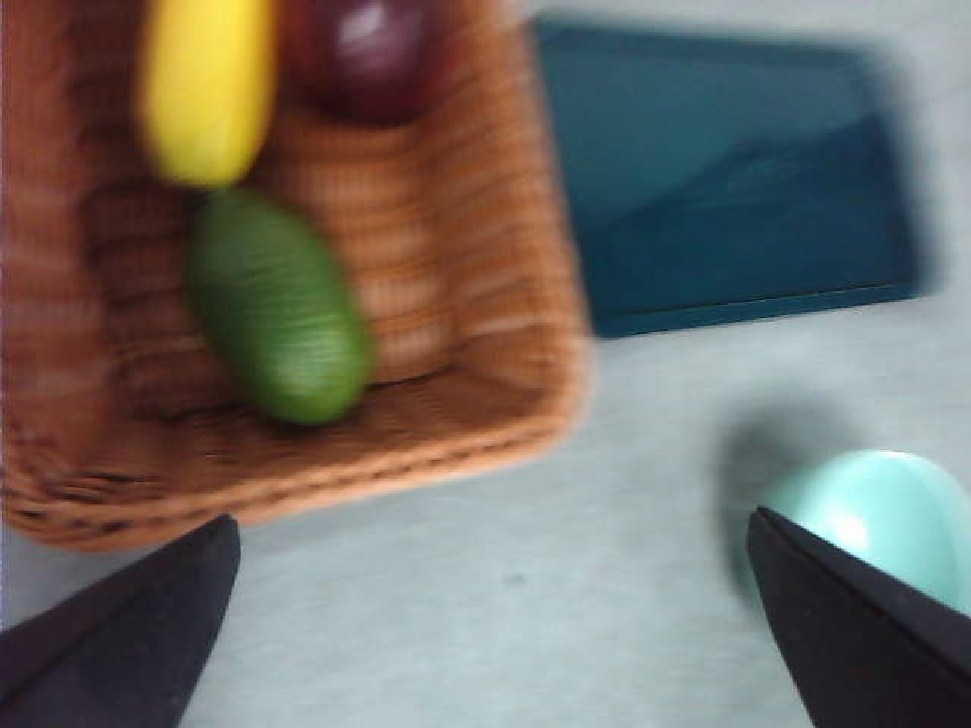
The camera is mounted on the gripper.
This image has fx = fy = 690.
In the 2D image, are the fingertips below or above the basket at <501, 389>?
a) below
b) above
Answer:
a)
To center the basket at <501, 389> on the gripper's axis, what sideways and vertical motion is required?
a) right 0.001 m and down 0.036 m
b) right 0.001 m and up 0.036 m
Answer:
a)
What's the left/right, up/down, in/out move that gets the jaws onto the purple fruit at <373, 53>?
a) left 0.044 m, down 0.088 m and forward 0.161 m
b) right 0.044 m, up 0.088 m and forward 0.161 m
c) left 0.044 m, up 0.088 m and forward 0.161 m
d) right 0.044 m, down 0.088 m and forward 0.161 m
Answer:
c)
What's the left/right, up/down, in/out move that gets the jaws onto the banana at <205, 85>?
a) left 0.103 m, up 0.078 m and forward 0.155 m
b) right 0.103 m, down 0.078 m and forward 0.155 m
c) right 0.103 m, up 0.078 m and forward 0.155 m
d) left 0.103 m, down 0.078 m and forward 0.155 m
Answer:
a)
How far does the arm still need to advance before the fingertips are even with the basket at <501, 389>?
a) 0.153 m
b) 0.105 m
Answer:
a)
